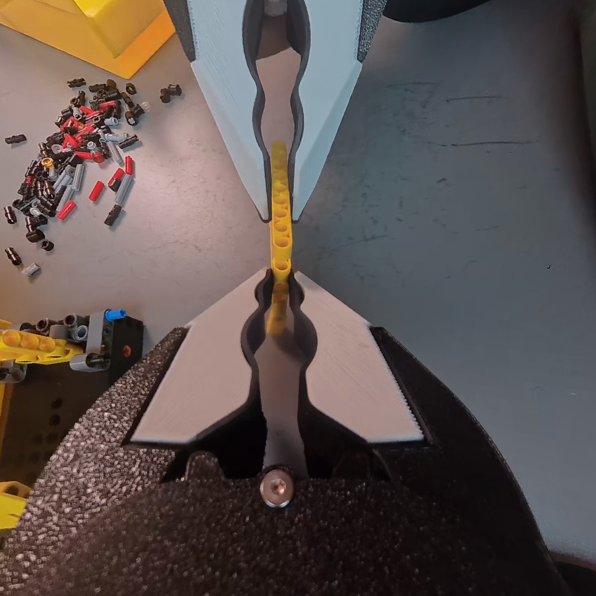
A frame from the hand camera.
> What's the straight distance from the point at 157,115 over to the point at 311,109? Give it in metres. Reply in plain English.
Measured point to point, the point at 157,115 and the point at 311,109 are 0.185 m apart.
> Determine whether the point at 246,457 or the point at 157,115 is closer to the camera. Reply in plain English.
Of the point at 246,457 and the point at 157,115, the lower depth value goes to the point at 246,457.
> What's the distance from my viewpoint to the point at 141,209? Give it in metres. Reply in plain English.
The point at 141,209 appears at a camera distance of 0.206 m.
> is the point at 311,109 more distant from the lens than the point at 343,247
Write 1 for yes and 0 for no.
0
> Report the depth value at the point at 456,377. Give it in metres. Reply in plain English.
The distance from the camera to the point at 456,377 is 0.143 m.
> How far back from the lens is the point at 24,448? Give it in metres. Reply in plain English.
The camera's distance to the point at 24,448 comes out to 0.135 m.
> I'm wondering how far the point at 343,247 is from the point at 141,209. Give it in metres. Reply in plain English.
The vector from the point at 141,209 to the point at 343,247 has a length of 0.146 m.
